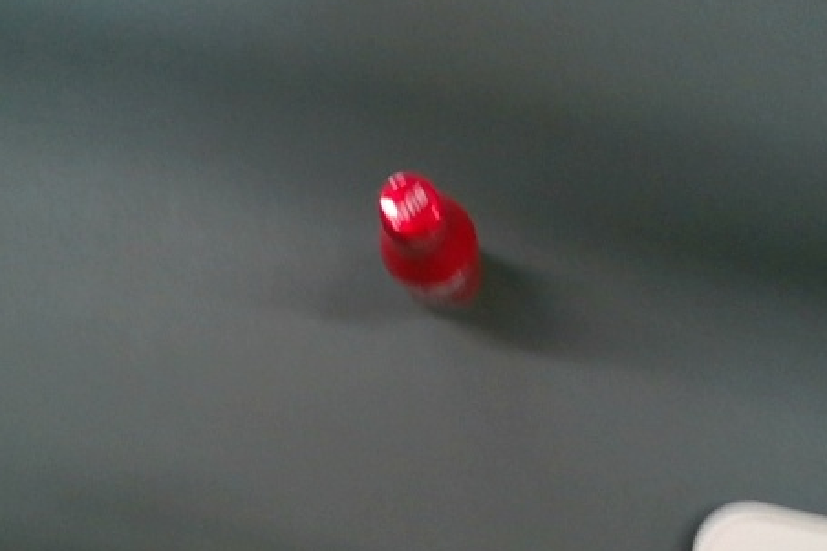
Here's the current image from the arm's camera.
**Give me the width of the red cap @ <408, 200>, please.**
In reality, the red cap @ <408, 200> is 27 mm wide.

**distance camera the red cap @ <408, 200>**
The estimated depth of the red cap @ <408, 200> from the camera is 303 mm.

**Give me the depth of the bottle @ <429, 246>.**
The distance from the camera to the bottle @ <429, 246> is 319 mm.

